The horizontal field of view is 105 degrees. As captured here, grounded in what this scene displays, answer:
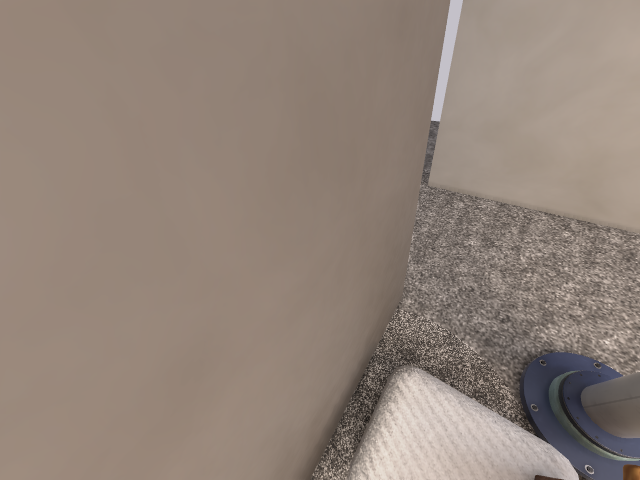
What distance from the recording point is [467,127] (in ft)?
5.42

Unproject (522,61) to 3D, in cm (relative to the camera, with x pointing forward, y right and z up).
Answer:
(128.9, 106.3, 93.7)

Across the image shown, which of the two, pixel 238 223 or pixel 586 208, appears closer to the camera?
pixel 238 223

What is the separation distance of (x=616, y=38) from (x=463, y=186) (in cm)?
100.9

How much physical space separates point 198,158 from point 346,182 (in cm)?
26.5

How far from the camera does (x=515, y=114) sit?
145.9 cm

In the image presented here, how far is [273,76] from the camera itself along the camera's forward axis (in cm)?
22.9

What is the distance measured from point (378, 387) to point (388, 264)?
0.75 metres

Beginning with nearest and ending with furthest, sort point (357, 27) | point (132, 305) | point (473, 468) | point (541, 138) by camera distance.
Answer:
point (132, 305) < point (357, 27) < point (473, 468) < point (541, 138)

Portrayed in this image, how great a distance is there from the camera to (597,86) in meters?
1.21

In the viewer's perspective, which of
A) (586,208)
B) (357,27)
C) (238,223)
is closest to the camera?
(238,223)

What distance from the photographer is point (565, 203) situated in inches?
64.64

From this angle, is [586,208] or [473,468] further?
[586,208]

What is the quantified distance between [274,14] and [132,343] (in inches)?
11.89

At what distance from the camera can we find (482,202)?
1.91m

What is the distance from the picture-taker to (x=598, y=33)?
1.09 metres

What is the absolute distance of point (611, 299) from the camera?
4.344 feet

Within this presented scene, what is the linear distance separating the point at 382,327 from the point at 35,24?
140.7cm

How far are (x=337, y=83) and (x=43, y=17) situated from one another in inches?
10.34

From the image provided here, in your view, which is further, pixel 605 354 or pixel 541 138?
pixel 541 138

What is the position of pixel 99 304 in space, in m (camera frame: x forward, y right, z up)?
(0.175, -0.157, -0.046)

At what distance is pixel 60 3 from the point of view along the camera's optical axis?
0.386 feet

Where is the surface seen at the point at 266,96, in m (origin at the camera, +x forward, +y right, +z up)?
(0.230, -0.050, 0.134)
